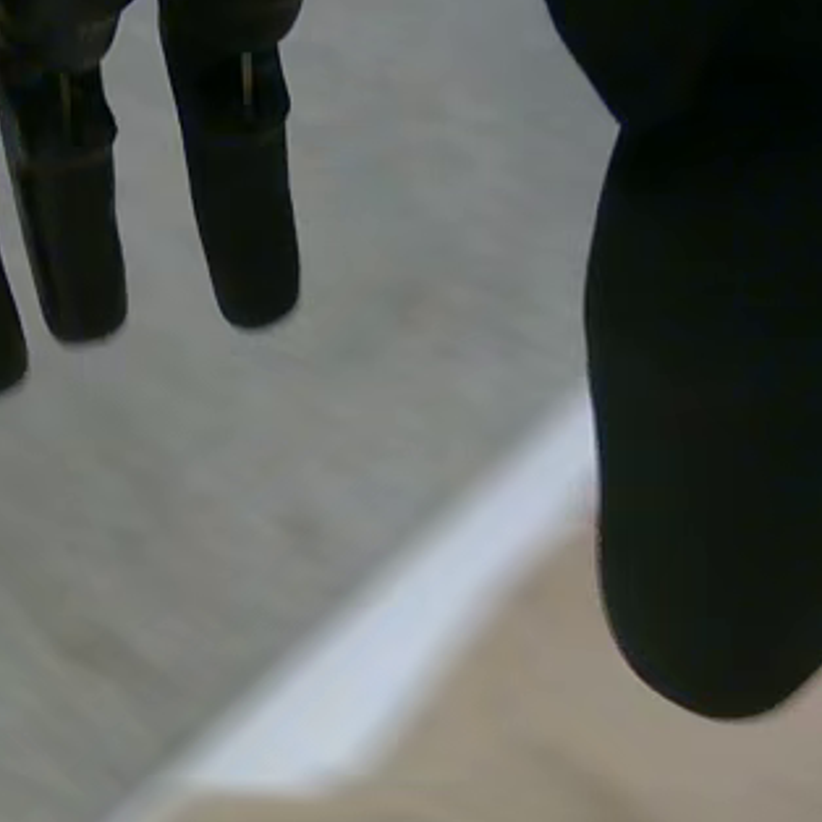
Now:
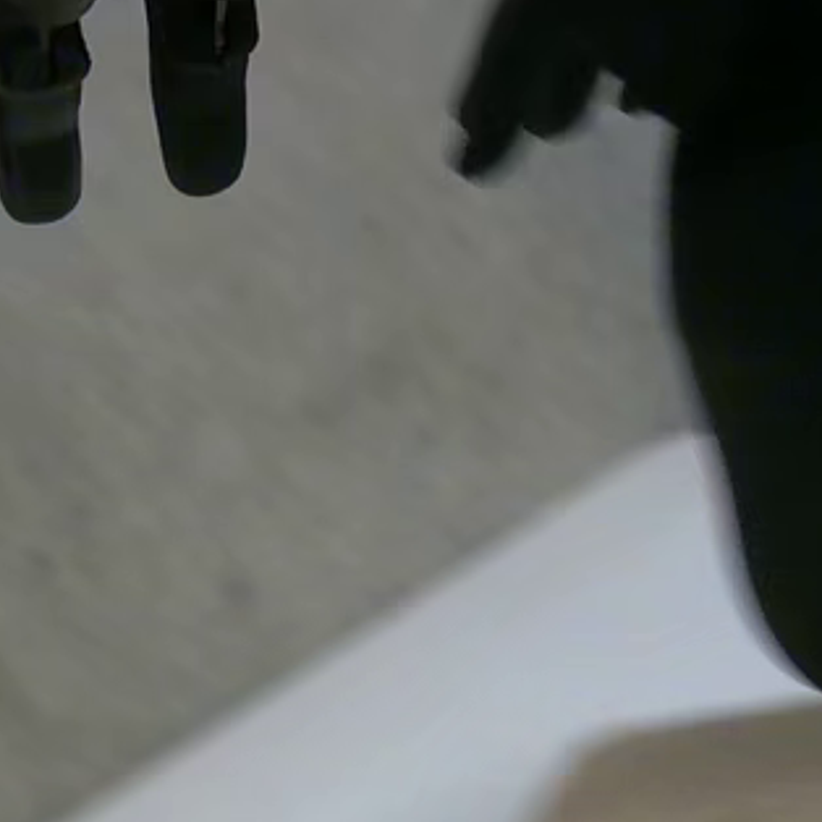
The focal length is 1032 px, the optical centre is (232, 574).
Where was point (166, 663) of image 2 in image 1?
[251, 604]
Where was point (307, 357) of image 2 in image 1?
[333, 305]
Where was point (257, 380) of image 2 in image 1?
[291, 335]
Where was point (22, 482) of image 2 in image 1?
[100, 468]
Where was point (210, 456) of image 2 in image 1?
[261, 413]
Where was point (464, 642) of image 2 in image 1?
[514, 546]
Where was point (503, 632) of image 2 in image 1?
[548, 532]
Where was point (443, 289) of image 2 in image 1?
[449, 215]
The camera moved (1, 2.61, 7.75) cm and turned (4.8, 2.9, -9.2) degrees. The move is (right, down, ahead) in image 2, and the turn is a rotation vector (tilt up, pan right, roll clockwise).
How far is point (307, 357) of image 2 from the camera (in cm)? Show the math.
Match in image 1: (333, 305)
Lens distortion: small
Corrected for the turn = (333, 305) rotated by (-4.8, -2.9, 9.2) degrees = (313, 411)
Shift in y = 411 - 357 = 54 px
Pixels from centre = 411 - 574 = -163 px
Depth = (focal length * move down - pixels from centre * move ahead) / shift = (1032 * 2.61 - (-163) * 7.75) / 54 = (2693.52 - (-1263.25)) / 54 = 3956.77 / 54 = 73.3 cm
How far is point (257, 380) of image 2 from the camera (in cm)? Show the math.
Match in image 1: (291, 335)
Lens distortion: small
Corrected for the turn = (291, 335) rotated by (-4.8, -2.9, 9.2) degrees = (268, 433)
Shift in y = 433 - 380 = 53 px
Pixels from centre = 433 - 574 = -141 px
Depth = (focal length * move down - pixels from centre * move ahead) / shift = (1032 * 2.61 - (-141) * 7.75) / 53 = (2693.52 - (-1092.75)) / 53 = 3786.27 / 53 = 71.4 cm
